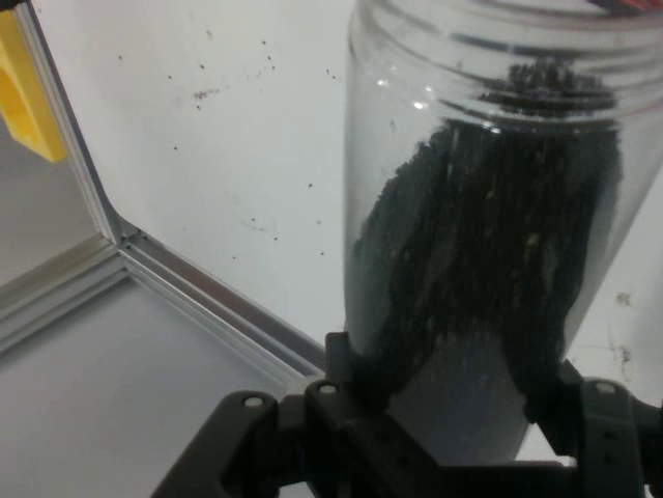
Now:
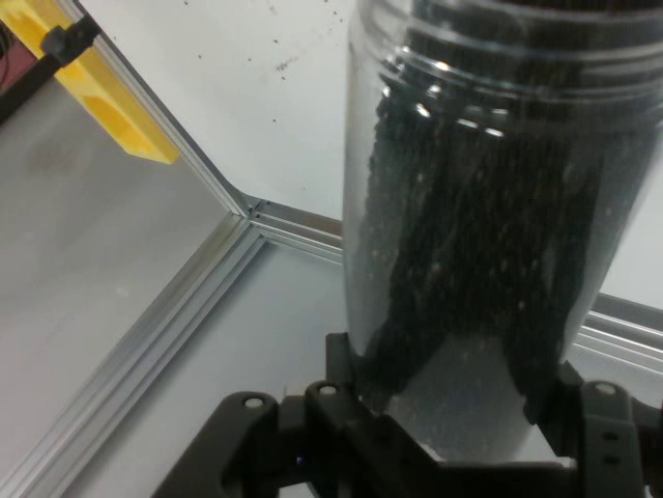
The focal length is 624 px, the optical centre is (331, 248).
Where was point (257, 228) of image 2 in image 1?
[123, 259]
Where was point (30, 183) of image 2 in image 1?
out of view
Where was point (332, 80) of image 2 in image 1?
[246, 125]
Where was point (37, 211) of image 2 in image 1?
out of view
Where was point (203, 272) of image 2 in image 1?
[45, 286]
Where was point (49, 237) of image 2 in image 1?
out of view
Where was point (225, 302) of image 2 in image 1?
[57, 325]
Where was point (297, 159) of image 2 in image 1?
[187, 196]
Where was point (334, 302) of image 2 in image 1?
[175, 359]
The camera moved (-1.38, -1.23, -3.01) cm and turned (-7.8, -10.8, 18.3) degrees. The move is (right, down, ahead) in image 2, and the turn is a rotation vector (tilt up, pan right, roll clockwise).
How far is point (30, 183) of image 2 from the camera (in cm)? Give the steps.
Same point in image 1: out of view, so can't triangulate
Depth by eye ≈ 163.1 cm
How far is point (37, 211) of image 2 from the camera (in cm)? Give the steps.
Same point in image 1: out of view, so can't triangulate
Depth by eye ≈ 152.1 cm
